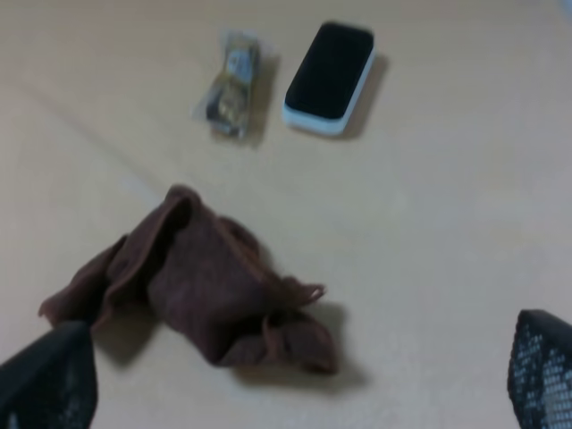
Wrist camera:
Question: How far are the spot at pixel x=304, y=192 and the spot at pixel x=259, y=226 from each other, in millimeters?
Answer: Roughly 50 mm

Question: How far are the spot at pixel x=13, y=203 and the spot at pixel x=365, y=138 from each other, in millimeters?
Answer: Roughly 298 mm

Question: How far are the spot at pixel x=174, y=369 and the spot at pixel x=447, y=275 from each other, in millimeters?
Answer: Roughly 207 mm

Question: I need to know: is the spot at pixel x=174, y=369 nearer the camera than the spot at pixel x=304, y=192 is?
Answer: Yes

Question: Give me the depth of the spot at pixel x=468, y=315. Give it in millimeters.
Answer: Roughly 389 mm

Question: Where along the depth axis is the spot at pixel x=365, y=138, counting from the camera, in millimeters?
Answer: Roughly 486 mm

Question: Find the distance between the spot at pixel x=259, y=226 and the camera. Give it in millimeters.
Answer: Roughly 431 mm

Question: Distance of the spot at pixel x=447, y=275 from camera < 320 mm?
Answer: No

